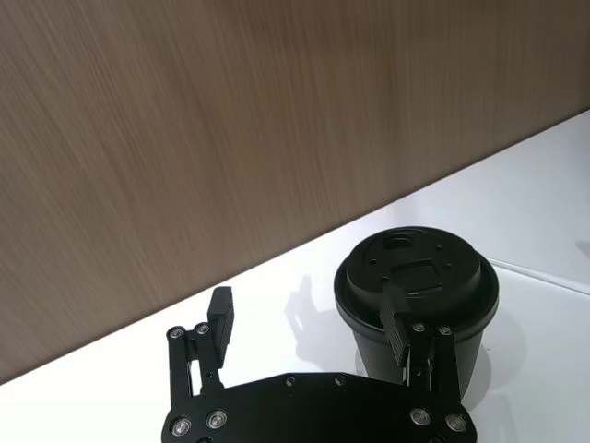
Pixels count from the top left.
The surface at (425, 207) is how far from the camera? Tell me briefly.
Answer: Its depth is about 17.0in.
The surface at (41, 141) is how far from the camera? Tell me briefly.
Answer: Its depth is about 10.6in.
The surface at (108, 129) is how far from the camera? Tell me briefly.
Answer: Its depth is about 11.3in.
The surface at (318, 77) is how far from the camera? Tell me briefly.
Answer: Its depth is about 14.0in.
The surface at (453, 429) is how far from the camera? Tell me briefly.
Answer: Its depth is about 3.6in.
The surface at (339, 67) is how far from the camera? Tell me briefly.
Answer: Its depth is about 14.2in.
camera to the surface at (327, 228) distance pls
Tell me briefly.
Answer: About 16.9in.
